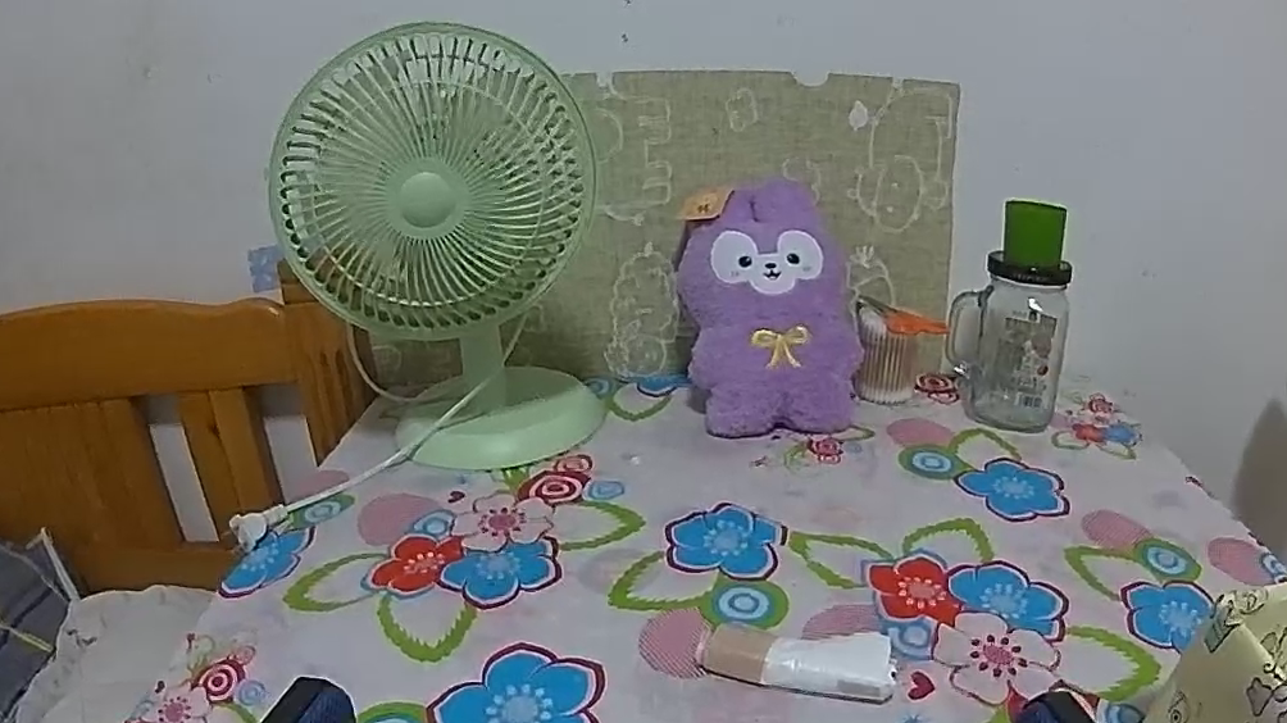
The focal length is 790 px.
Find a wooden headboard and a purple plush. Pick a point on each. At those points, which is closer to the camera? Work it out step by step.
Wooden headboard: at (39, 400), depth ≈ 70.9 cm
Purple plush: at (758, 272), depth ≈ 61.9 cm
Comparison: 61.9 < 70.9
Closer: purple plush
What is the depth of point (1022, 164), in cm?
66.8
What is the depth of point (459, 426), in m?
0.609
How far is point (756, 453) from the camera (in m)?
0.604
